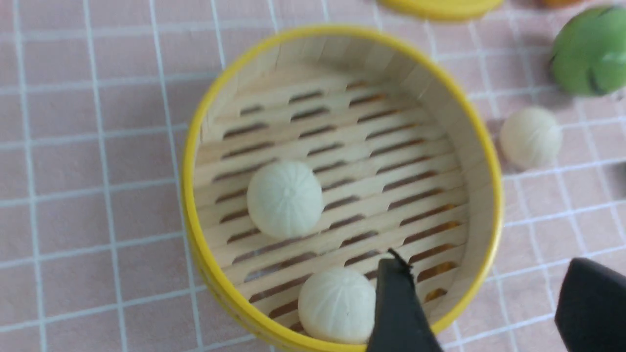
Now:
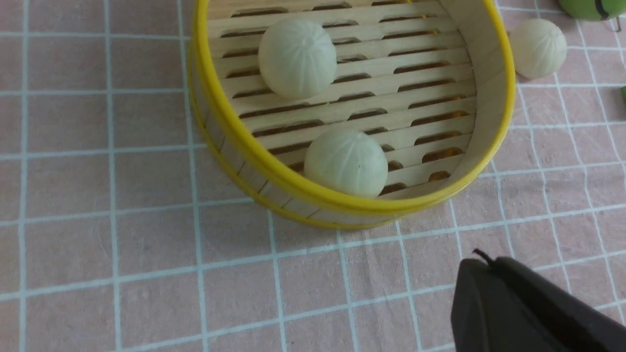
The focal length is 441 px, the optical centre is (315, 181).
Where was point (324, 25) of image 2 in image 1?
[310, 153]
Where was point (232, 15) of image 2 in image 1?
[221, 157]
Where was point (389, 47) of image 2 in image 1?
[376, 164]
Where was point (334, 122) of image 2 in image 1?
[327, 252]
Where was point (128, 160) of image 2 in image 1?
[134, 311]
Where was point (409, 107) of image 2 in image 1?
[400, 225]
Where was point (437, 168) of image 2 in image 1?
[433, 286]
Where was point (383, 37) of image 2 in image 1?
[370, 154]
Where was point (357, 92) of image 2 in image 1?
[347, 216]
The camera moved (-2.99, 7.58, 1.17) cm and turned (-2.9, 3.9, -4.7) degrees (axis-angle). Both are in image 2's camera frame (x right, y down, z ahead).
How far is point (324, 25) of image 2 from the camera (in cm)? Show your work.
Same point in image 1: (310, 153)
Lens distortion: small
Without the rotation = (310, 153) rotated by (2.9, -3.9, 4.7) degrees = (283, 129)
Parallax in y = 129 − 25 = 104 px
Pixels from centre = 129 − 181 = -52 px
Depth = (focal length × move down − pixels from centre × move ahead) / parallax = (441 × 7.58 − (-52) × 1.17) / 104 = (3342.78 − (-60.84)) / 104 = 3403.62 / 104 = 32.7 cm
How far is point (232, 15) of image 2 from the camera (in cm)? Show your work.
Same point in image 1: (221, 157)
Lens distortion: small
Without the rotation = (221, 157) rotated by (2.9, -3.9, 4.7) degrees = (192, 125)
Parallax in y = 125 − 15 = 110 px
Pixels from centre = 125 − 181 = -56 px
Depth = (focal length × move down − pixels from centre × move ahead) / parallax = (441 × 7.58 − (-56) × 1.17) / 110 = (3342.78 − (-65.52)) / 110 = 3408.3 / 110 = 31.0 cm
